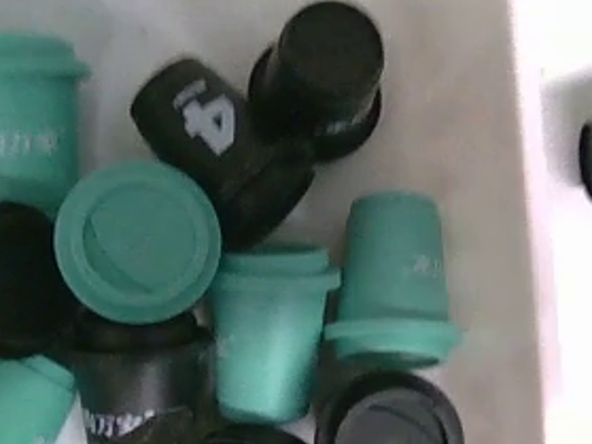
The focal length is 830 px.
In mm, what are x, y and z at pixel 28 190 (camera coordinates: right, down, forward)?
(-63, -7, 205)

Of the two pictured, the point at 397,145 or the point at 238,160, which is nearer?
the point at 238,160

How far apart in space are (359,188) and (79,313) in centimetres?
8.3

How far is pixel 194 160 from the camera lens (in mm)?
206

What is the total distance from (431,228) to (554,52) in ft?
0.250

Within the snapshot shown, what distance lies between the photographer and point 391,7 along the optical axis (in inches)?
9.26

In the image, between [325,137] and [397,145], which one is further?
[397,145]

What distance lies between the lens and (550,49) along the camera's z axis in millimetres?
251

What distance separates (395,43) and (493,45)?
0.172ft

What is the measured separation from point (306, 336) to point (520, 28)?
0.088 metres

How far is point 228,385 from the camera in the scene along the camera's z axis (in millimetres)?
206

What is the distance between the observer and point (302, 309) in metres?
0.204

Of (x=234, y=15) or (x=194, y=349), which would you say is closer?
(x=194, y=349)

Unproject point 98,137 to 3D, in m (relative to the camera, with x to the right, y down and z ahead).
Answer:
(-0.052, -0.022, 0.231)

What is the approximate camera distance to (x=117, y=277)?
18.8 centimetres

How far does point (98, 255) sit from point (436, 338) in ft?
0.274

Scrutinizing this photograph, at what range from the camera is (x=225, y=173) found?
0.668 ft

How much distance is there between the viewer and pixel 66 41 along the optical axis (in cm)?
21.1

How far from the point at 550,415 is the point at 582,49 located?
0.127 m

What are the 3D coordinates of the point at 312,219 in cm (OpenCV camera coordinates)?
(0.5, 0.0, 23.4)

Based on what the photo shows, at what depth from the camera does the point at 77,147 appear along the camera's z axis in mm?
217
